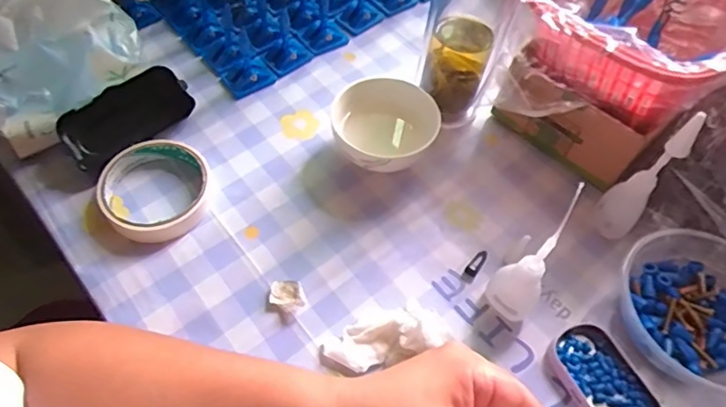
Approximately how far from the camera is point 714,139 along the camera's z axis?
40.0 centimetres

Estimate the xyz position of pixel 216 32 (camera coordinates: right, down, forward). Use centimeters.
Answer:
(-14.6, -17.1, 53.2)

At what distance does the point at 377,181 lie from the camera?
466 millimetres

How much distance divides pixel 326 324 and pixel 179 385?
0.123 m

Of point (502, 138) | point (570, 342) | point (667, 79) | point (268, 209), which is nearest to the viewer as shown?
point (667, 79)

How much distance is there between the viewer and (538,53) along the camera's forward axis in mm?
462

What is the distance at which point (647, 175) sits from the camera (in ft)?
1.352

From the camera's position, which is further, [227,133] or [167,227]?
[227,133]

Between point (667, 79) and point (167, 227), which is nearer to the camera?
point (667, 79)

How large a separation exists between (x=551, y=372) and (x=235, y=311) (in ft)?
0.744

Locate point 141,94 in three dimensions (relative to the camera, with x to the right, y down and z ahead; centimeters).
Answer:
(-19.2, -9.5, 46.2)

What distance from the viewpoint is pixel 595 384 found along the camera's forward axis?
0.387 m

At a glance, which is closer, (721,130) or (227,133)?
(721,130)

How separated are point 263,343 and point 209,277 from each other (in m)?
0.065

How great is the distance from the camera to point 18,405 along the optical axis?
0.946ft

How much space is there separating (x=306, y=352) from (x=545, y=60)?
0.998 feet

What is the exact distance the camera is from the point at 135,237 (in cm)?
41.1

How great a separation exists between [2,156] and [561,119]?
456 mm

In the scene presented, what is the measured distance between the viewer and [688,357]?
0.392 metres

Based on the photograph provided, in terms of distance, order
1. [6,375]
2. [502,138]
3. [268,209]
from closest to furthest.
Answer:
[6,375] → [268,209] → [502,138]

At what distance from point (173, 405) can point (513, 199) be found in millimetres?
314

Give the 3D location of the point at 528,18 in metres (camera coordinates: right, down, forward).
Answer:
(0.128, -0.144, 0.428)

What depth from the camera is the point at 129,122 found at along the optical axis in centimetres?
45.7
